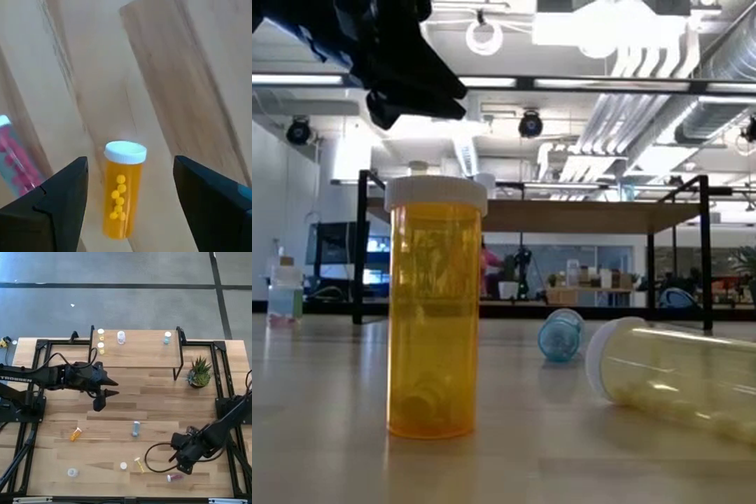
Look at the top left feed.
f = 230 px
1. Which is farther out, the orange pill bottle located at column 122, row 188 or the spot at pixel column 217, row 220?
the orange pill bottle located at column 122, row 188
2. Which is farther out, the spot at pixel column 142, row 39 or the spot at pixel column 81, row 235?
the spot at pixel column 81, row 235
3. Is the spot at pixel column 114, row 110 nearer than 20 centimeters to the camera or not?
yes
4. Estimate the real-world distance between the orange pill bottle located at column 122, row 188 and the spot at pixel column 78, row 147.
4.6 centimeters
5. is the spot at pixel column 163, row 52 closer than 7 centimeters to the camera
no
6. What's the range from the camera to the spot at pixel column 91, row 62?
15.7 centimeters
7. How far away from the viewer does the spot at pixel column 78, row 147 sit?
16.8 centimeters
